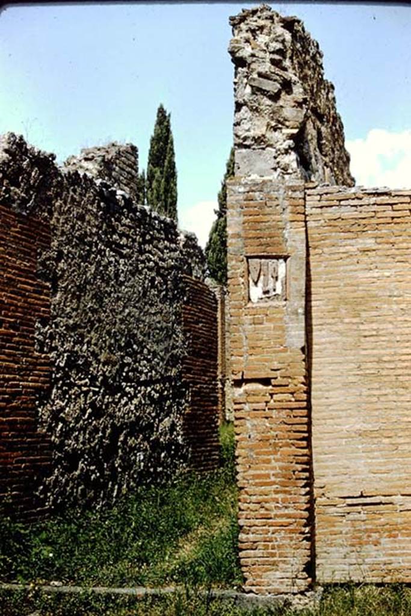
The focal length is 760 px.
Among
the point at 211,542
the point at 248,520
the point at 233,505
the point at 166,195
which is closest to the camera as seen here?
the point at 248,520

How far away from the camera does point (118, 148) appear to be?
38.1ft

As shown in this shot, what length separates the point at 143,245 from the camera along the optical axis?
34.8ft

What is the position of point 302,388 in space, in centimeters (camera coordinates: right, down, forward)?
(75, 63, 592)

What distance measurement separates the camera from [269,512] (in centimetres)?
580

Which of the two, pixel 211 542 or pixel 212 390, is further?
pixel 212 390

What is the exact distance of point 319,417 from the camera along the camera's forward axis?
610 centimetres

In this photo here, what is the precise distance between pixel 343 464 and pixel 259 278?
162 centimetres

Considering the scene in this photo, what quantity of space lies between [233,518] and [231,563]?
6.16ft

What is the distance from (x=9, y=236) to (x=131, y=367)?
2.94 metres

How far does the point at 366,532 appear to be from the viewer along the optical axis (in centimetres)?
596

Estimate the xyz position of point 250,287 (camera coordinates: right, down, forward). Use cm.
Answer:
(36, -17, 614)

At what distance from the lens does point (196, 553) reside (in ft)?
22.8

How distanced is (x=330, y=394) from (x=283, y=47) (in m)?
3.10

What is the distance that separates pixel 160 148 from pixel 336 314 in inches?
959

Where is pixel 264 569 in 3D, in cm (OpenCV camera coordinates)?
(45, 198, 576)

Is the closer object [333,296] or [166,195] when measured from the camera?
[333,296]

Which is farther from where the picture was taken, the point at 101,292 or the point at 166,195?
the point at 166,195

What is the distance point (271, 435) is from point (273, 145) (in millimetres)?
2474

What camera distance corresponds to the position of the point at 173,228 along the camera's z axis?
37.7 feet

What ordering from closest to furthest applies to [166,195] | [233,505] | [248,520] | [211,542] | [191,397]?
[248,520] < [211,542] < [233,505] < [191,397] < [166,195]

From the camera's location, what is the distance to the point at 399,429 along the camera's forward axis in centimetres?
606

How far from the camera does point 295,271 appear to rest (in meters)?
6.11
